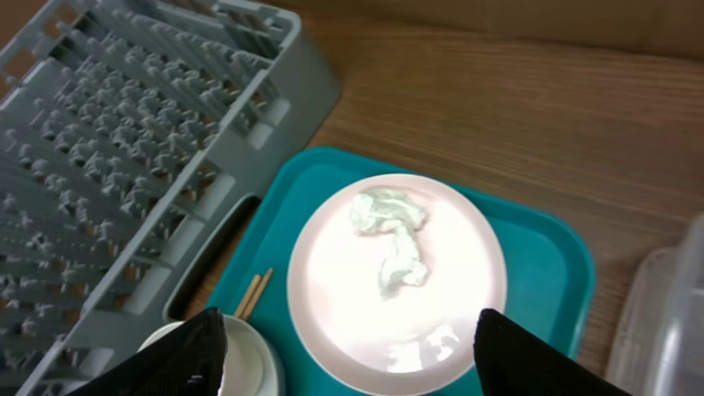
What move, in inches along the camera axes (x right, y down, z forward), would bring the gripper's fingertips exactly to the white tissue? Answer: 1.3, -0.7, 9.3
